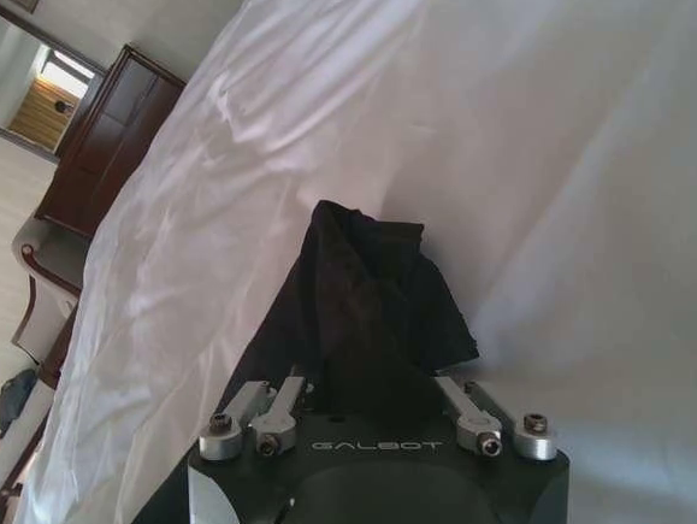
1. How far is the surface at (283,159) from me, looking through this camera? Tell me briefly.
Somewhere near 481 millimeters.
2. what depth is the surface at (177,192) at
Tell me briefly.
760 millimeters, roughly.
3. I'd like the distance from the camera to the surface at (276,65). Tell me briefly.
The camera is 600 millimeters from the surface at (276,65).
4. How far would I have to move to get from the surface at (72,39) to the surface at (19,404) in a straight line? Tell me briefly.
Just about 2431 millimeters.
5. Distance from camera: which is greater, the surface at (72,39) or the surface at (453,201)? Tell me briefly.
Probably the surface at (72,39).
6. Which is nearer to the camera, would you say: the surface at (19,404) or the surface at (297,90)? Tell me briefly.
The surface at (297,90), I think.
